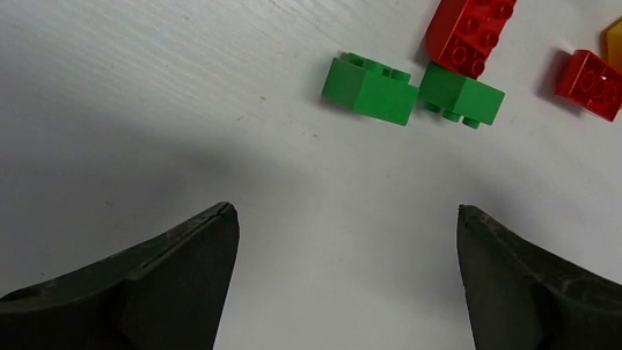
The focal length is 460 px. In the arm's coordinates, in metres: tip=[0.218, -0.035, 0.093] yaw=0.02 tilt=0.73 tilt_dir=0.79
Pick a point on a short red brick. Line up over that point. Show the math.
Short red brick: pixel (592, 85)
Where the gripper would land: (256, 140)
Offset right in the picture ~ 0.218 m
Offset up in the picture ~ 0.006 m
Picture right, in the arm's axes = (cos(yaw), sin(yaw)) = (cos(0.02), sin(0.02)) = (1.000, 0.020)
Picture up, in the arm's axes = (-sin(yaw), cos(yaw)) = (-0.020, 1.000)
Move = offset right * picture right + offset up * picture up = 0.218 * (1.000, 0.020) + 0.006 * (-0.020, 1.000) = (0.218, 0.010) m
New position = tip + move = (0.218, -0.035) + (0.218, 0.010) = (0.436, -0.025) m
Distance to move = sqrt(0.218**2 + 0.010**2) = 0.218 m
Lined up already (within 0.02 m)? 0.218 >= 0.02, so no
